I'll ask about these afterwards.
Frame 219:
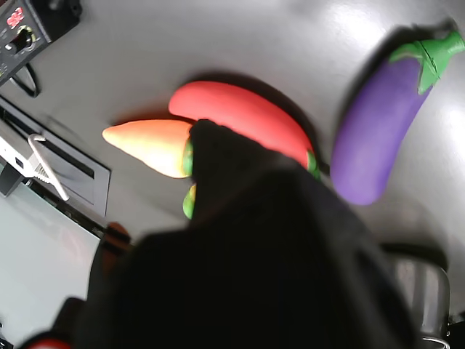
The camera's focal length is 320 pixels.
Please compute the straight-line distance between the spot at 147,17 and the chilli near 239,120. roughly 10.2 cm
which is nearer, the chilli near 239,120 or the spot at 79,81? the chilli near 239,120
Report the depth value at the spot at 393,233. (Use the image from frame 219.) roughly 26.7 cm
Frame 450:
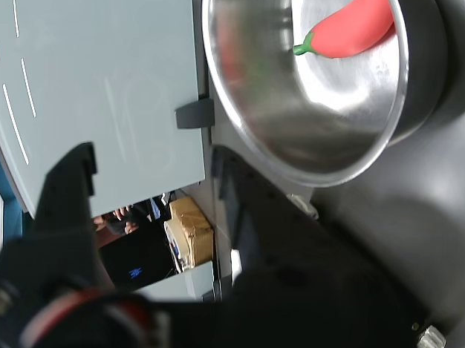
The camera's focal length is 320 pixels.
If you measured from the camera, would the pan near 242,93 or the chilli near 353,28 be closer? the chilli
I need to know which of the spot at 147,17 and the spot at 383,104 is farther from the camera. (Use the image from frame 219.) the spot at 147,17
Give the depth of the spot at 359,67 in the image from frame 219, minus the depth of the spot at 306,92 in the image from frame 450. -14.5 cm
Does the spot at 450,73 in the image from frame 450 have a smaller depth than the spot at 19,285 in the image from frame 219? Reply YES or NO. YES
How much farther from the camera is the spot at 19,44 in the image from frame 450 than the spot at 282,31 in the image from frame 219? 17.0 cm
